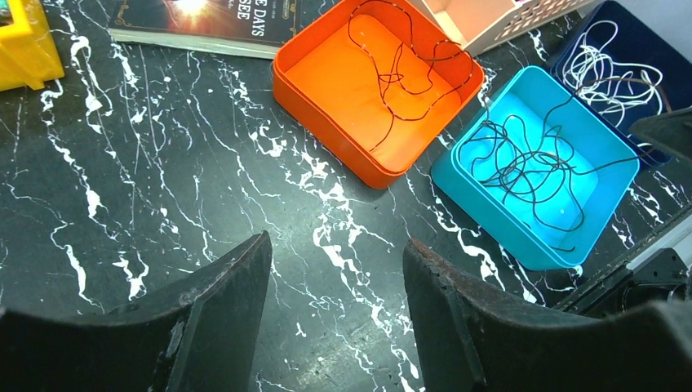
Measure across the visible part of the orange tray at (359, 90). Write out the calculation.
Physical size ≈ 19.8 cm
Opposite edges: (311, 23), (436, 136)
Size in the image = √((436 − 311)² + (136 − 23)²) = 169 px
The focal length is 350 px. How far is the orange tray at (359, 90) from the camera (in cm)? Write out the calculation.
Distance = focal length × physical size / size in the image = 350 × 19.8 / 169 = 41.0 cm
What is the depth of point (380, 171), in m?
0.36
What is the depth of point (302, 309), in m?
0.36
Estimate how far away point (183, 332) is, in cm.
6.9
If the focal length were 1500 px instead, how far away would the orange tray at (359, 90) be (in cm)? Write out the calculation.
Distance = focal length × physical size / size in the image = 1500 × 19.8 / 169 = 175.7 cm
